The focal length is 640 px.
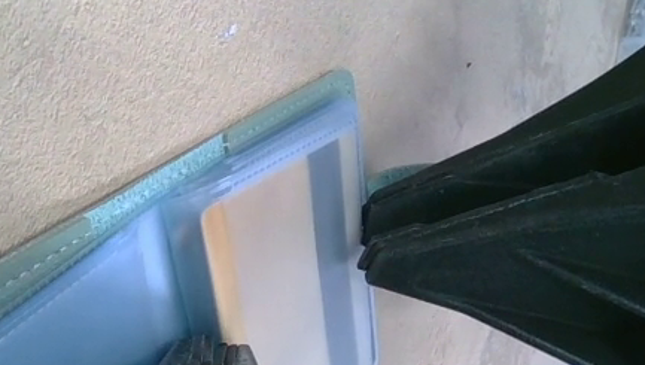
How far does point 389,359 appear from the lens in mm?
259

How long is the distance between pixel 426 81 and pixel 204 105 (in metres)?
0.12

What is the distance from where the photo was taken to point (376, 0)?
0.21 metres

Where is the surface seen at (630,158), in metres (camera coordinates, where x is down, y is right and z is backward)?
(-0.005, 0.078, -0.175)

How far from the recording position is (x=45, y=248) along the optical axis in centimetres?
11.0

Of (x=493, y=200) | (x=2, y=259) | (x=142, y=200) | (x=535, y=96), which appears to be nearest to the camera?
(x=2, y=259)

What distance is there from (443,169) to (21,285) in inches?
4.52

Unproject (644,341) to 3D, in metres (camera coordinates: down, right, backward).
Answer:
(0.042, 0.082, -0.173)

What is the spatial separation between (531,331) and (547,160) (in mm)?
44

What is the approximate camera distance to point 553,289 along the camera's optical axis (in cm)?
16.7

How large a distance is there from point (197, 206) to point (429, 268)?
0.211 feet

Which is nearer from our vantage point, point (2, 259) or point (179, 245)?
point (2, 259)

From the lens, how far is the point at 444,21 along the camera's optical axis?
10.14 inches

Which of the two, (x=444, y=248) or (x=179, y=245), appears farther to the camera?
(x=444, y=248)

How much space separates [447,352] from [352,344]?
0.14 m

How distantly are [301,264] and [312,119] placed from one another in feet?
0.12

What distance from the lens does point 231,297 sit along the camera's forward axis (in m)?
0.14

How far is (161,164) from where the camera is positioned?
13.6 centimetres

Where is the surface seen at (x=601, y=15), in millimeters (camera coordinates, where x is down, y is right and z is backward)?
(-119, 199, -504)

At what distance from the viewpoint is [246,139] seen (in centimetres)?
15.8

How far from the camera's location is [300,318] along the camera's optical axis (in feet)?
0.55

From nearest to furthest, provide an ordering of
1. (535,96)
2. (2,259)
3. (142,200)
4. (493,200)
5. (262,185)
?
(2,259), (142,200), (262,185), (493,200), (535,96)

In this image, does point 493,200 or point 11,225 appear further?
point 493,200
